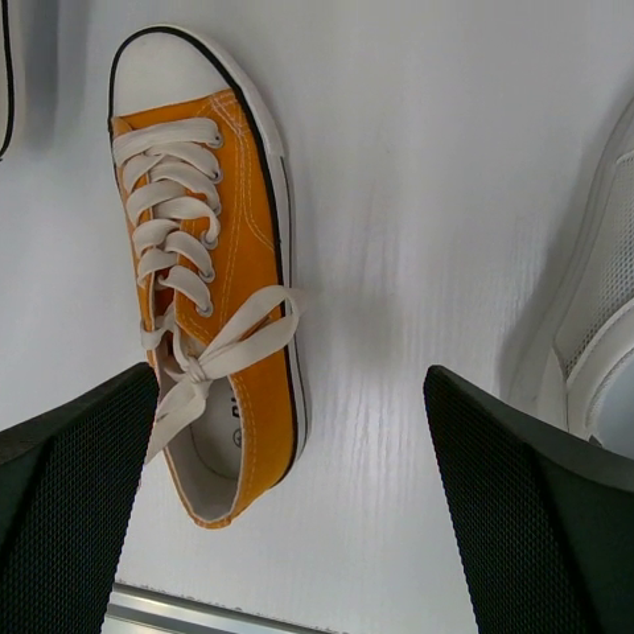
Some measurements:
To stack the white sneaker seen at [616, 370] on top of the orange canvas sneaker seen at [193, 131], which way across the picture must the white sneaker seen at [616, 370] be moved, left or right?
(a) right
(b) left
(b) left
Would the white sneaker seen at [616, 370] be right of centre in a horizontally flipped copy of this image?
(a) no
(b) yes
(a) no
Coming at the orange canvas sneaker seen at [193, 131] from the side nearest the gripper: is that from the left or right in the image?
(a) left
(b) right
(b) right
